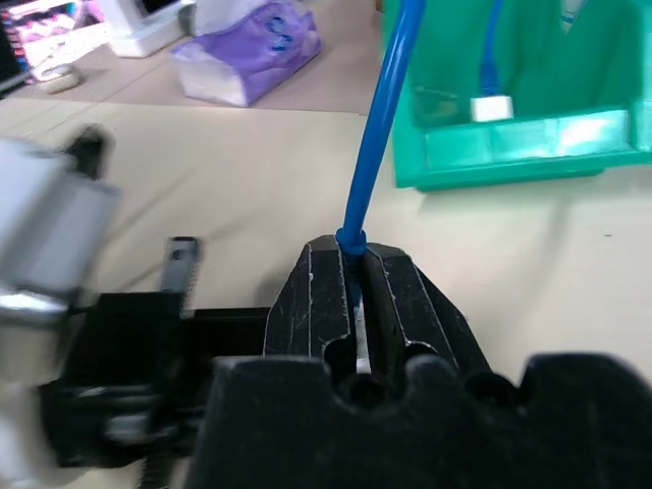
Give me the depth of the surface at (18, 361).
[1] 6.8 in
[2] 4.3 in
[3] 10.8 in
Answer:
2
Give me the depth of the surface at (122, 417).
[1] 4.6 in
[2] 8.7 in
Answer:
1
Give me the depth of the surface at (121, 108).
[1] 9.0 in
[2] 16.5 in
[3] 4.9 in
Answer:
2
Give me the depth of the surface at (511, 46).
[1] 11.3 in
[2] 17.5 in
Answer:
1
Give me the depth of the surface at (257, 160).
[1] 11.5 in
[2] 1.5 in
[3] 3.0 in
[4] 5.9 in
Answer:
1
